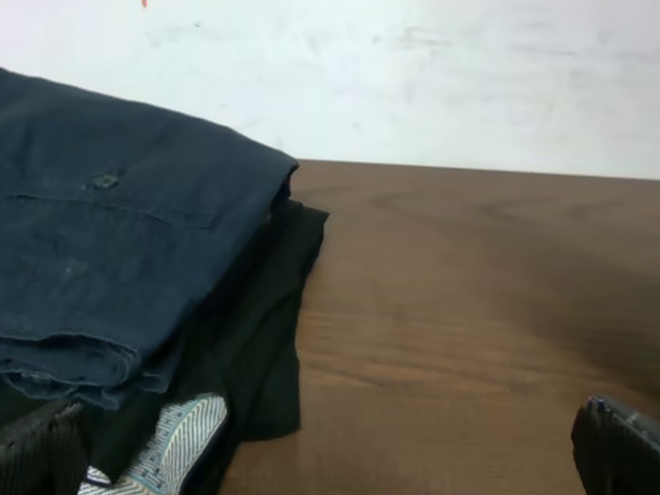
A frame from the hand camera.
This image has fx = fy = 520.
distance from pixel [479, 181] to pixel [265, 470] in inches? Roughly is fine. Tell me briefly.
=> Roughly 16 inches in a straight line.
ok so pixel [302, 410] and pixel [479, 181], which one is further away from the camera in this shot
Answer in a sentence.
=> The farther one is pixel [479, 181].
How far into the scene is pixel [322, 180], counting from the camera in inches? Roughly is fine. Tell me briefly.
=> Somewhere near 22 inches.
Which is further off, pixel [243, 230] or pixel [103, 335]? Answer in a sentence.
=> It would be pixel [243, 230].
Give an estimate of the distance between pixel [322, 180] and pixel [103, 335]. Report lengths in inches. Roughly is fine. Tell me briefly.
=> Close to 14 inches.
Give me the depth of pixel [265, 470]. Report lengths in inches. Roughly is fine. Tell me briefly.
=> Looks like 11 inches.
